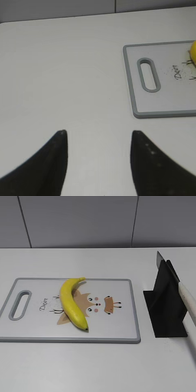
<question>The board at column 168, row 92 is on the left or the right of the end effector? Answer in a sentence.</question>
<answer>For alignment with the board at column 168, row 92, the direction of travel is right.</answer>
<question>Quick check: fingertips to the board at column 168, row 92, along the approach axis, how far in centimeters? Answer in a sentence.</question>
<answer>To be level with the board at column 168, row 92, the gripper must still advance 29.5 cm.</answer>
